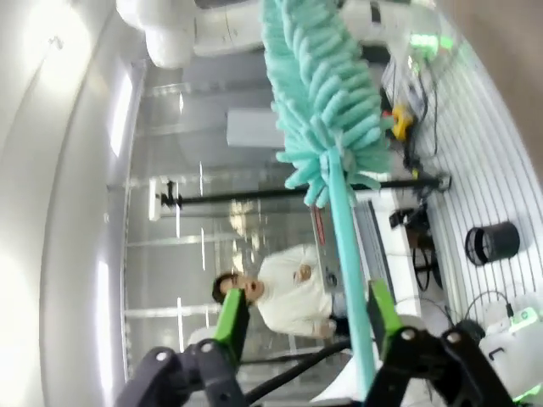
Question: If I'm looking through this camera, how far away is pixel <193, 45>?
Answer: About 62 centimeters

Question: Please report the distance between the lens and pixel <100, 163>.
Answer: About 253 centimeters

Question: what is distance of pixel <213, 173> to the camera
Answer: About 326 centimeters

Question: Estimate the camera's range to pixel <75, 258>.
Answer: About 205 centimeters

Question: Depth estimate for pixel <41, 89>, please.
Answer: About 160 centimeters

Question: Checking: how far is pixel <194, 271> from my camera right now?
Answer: About 280 centimeters

